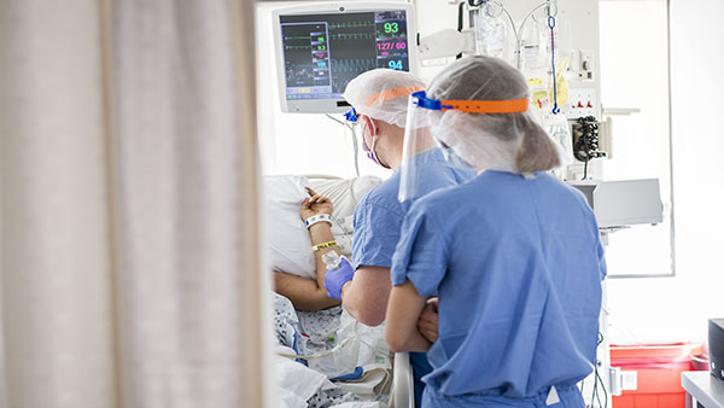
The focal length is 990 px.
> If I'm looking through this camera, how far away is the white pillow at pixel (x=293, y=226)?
9.4 feet.
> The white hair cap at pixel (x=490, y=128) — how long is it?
0.9 feet.
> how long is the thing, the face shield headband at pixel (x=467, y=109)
0.8 feet.
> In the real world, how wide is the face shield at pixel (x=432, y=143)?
0.6 feet.
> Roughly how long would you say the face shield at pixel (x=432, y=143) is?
1.1 feet.
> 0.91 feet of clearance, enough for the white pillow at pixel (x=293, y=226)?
No.
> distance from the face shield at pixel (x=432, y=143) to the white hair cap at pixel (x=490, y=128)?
0.9 feet.
